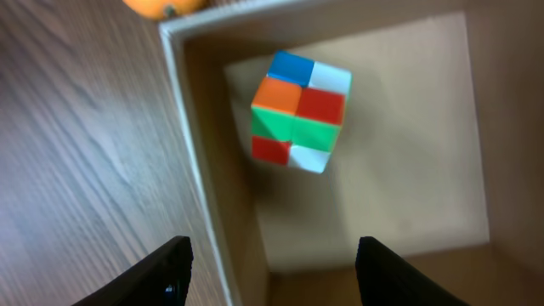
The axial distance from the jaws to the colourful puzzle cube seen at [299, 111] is 7.2 cm.
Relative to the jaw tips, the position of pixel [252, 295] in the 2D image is lower.
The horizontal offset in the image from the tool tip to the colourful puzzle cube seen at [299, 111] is 1.6 cm right.
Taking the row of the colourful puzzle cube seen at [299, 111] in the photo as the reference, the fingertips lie below it.
